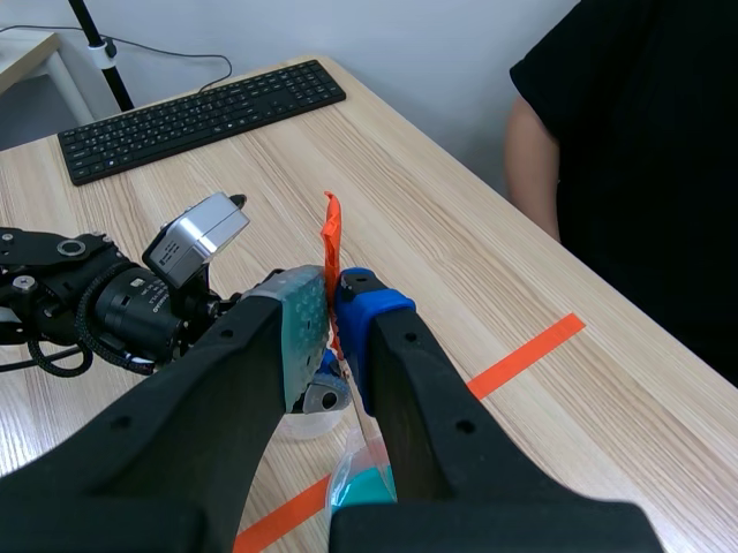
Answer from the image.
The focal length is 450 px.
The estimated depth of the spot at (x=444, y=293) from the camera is 502 mm.
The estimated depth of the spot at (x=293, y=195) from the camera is 598 mm.
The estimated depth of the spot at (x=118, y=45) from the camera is 872 mm.
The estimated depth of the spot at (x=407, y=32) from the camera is 778 mm.
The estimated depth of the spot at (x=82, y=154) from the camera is 625 mm.
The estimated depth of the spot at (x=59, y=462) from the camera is 56 mm.
